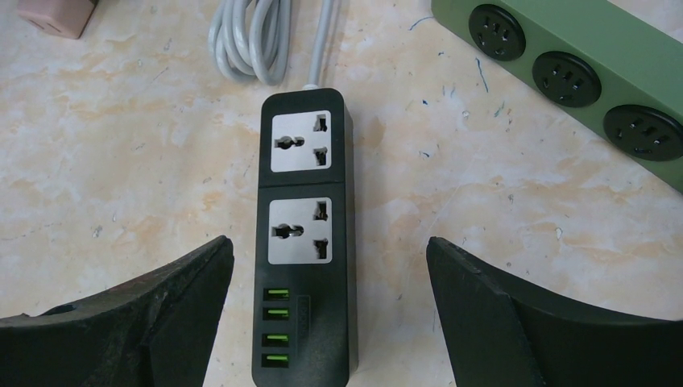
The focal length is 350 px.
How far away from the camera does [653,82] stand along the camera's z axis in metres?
0.15

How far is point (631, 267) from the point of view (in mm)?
178

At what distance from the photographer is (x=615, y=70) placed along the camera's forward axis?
15.8 cm

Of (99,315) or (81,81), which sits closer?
(99,315)

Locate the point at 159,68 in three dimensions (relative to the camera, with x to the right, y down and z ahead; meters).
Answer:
(-0.136, -0.096, 0.259)

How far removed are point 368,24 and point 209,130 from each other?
0.430ft

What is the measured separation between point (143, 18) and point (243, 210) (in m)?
0.18

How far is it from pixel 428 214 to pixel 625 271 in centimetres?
10.3

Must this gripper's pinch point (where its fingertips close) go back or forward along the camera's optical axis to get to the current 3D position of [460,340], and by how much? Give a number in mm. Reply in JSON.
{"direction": "back", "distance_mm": 37}

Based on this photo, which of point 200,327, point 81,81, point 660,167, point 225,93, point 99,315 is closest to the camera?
point 99,315

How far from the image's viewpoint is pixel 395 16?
0.770ft

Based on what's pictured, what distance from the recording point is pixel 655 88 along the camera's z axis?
15.3 cm

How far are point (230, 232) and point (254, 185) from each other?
0.110 feet

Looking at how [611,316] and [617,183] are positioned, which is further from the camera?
[617,183]

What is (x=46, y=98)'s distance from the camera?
0.890ft

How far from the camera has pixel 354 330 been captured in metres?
0.18

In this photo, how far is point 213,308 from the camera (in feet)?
0.41

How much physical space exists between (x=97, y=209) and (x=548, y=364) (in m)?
0.27

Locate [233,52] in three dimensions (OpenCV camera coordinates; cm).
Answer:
(-6.5, -8.7, 21.0)

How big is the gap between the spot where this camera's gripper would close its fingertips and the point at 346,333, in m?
0.05

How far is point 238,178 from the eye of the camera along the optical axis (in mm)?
227

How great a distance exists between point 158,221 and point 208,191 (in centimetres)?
3.9

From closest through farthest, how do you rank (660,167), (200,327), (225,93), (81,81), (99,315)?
(99,315) < (200,327) < (660,167) < (225,93) < (81,81)

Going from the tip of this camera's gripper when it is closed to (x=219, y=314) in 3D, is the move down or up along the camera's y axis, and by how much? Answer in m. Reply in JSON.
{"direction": "down", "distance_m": 0.025}

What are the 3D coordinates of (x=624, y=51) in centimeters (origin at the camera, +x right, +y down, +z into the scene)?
(13.0, -6.6, 15.8)

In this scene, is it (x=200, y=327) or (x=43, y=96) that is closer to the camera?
(x=200, y=327)

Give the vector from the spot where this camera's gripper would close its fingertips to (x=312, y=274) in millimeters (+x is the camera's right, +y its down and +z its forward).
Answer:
(-10, 19, 25)
